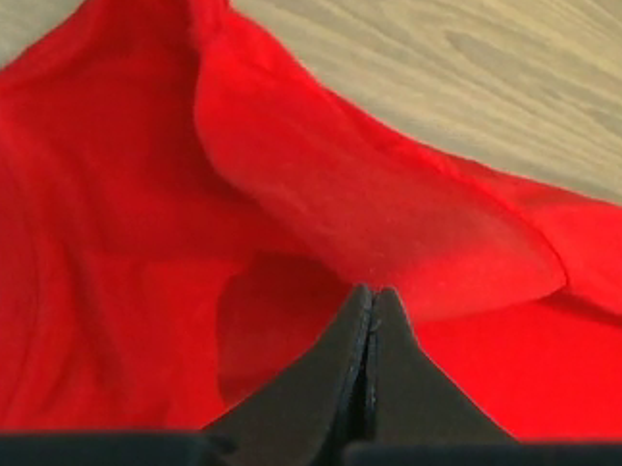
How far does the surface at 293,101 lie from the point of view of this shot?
around 34.7cm
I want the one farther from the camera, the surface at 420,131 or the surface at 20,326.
the surface at 420,131
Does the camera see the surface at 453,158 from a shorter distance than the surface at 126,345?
no
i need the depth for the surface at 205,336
around 35.3cm
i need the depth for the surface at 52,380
around 32.7cm
